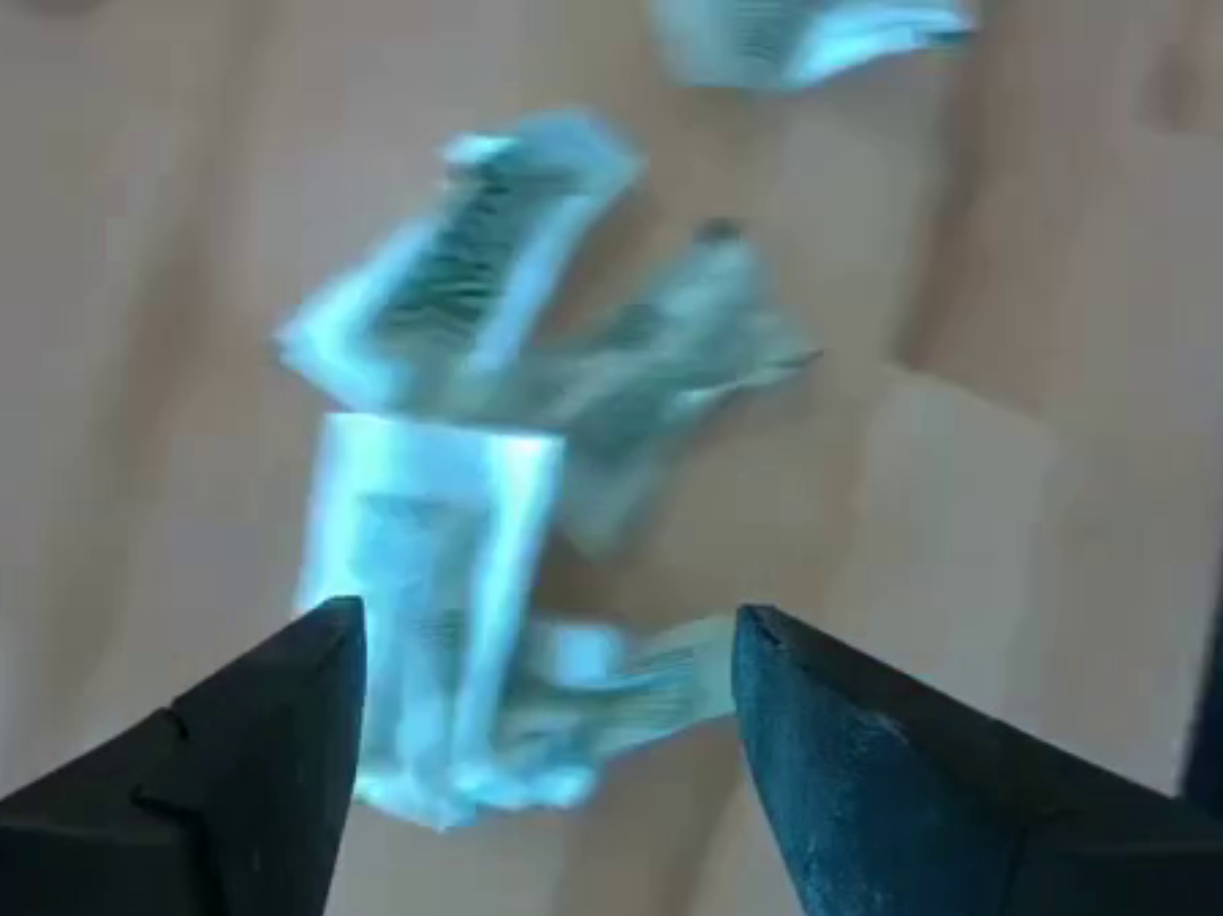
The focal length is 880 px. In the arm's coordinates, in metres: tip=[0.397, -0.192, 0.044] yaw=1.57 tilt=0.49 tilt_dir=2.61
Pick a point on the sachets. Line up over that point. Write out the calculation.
Sachets: at (433, 588)
Going straight down, the gripper lands at: (494, 632)
Offset right in the picture ≈ -0.009 m
Offset up in the picture ≈ 0.007 m
Picture right, in the arm's axes = (cos(yaw), sin(yaw)) = (cos(1.57), sin(1.57)) = (0.001, 1.000)
Picture up, in the arm's axes = (-sin(yaw), cos(yaw)) = (-1.000, 0.001)
Move = offset right × picture right + offset up × picture up = -0.009 × (0.001, 1.000) + 0.007 × (-1.000, 0.001) = (-0.007, -0.009) m
Target = tip + move = (0.397, -0.192) + (-0.007, -0.009) = (0.390, -0.201) m
Distance to move = √((-0.007)² + (-0.009)²) = 0.011 m
Lined up to begin with (within 0.02 m)? 0.011 < 0.02, so yes
